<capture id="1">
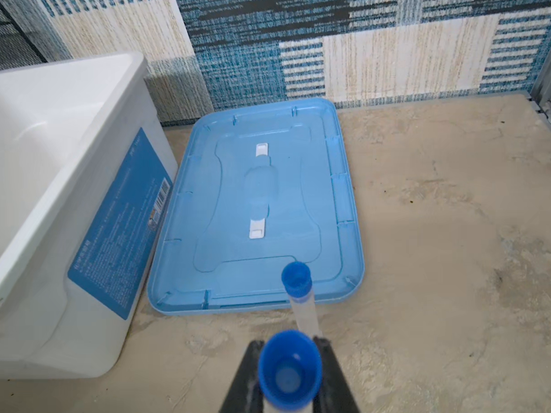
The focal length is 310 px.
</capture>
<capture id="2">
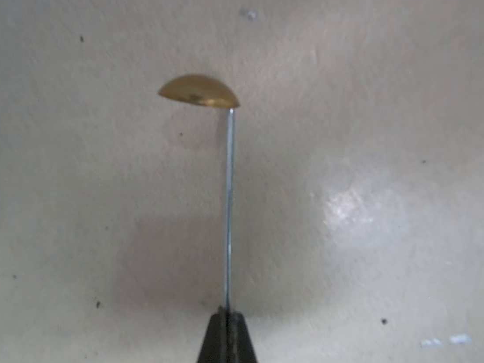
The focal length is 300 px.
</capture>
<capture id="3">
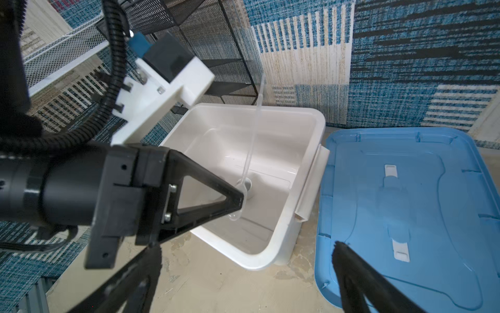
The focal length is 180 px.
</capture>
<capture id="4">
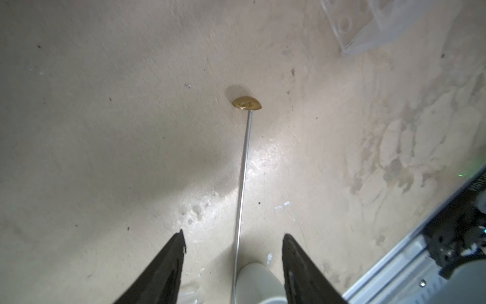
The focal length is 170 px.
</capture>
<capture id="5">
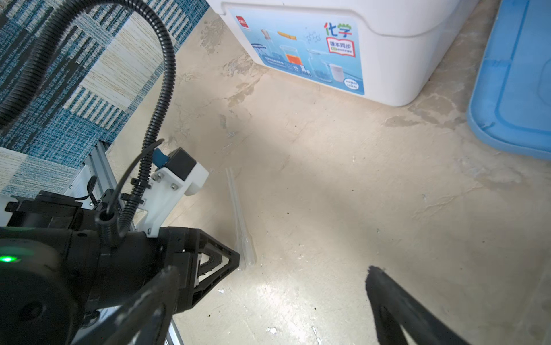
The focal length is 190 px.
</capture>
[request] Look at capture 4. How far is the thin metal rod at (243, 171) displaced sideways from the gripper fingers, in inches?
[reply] Right by 0.4 inches.
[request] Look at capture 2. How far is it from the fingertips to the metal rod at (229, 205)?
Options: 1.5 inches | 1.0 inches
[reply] 1.5 inches
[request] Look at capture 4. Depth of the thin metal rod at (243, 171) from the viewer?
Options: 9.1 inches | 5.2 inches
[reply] 5.2 inches
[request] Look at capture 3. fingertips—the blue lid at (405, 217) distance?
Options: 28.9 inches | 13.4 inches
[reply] 13.4 inches
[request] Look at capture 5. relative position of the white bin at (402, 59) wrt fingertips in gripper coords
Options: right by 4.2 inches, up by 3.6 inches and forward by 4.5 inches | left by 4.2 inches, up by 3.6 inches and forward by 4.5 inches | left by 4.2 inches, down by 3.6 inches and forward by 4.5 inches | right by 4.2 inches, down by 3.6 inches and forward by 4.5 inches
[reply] right by 4.2 inches, up by 3.6 inches and forward by 4.5 inches
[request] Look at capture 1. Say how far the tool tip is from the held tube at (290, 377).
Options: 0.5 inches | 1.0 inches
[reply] 0.5 inches
